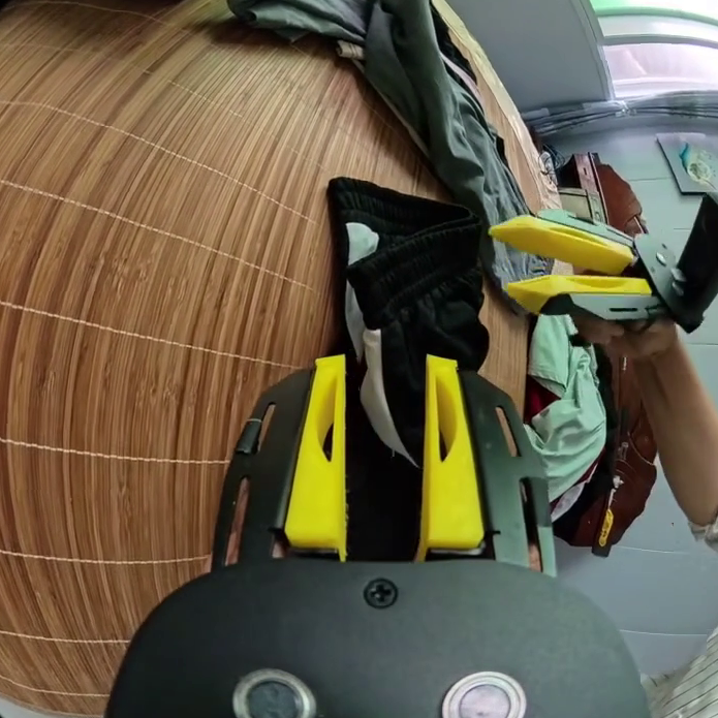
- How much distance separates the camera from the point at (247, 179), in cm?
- 14.5 cm
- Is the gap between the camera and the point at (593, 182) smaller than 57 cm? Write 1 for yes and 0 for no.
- 0
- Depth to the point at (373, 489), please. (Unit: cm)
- 20.8 cm
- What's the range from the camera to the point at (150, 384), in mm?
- 116 mm
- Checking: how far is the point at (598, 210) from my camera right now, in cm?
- 95.2 cm
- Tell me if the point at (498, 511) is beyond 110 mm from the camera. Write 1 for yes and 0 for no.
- 0
